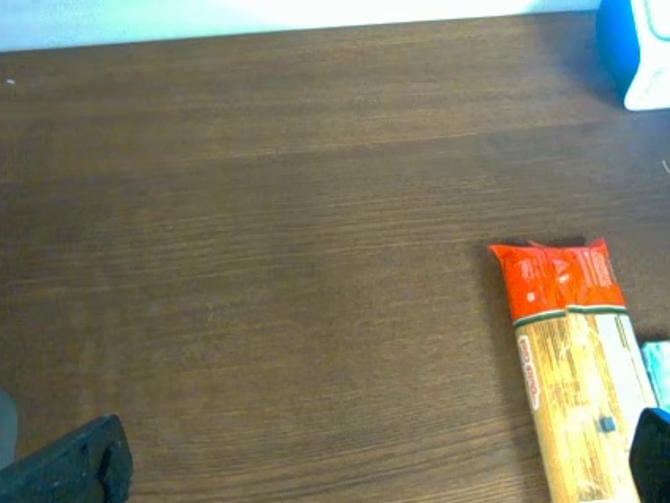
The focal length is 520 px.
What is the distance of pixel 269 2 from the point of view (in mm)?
492

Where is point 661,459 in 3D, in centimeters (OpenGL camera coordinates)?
(5.4, -3.5, -7.9)

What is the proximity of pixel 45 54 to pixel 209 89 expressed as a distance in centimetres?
15.9

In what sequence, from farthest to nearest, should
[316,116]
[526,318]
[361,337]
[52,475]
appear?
1. [316,116]
2. [361,337]
3. [526,318]
4. [52,475]

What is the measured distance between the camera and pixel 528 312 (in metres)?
0.353

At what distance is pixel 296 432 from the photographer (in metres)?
0.349

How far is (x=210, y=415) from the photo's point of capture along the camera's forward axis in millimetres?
356

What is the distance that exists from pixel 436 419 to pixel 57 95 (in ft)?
1.402

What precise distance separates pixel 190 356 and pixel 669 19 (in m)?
0.483

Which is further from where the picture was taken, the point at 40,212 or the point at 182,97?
the point at 182,97

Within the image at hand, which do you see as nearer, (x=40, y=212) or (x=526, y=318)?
(x=526, y=318)

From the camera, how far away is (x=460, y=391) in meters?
0.356

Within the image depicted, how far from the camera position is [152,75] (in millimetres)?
491

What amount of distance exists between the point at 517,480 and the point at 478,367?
79 mm

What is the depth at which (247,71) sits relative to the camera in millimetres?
491

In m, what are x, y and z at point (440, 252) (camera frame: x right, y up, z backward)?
(0.085, -0.001, -0.405)

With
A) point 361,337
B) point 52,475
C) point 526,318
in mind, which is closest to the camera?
point 52,475

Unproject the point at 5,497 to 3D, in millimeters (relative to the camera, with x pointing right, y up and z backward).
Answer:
(-43, -32, -70)

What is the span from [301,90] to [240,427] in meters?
0.299

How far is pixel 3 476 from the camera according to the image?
0.074m

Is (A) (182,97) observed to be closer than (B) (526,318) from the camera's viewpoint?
No

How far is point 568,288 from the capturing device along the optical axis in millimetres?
349

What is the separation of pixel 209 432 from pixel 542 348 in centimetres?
23.3
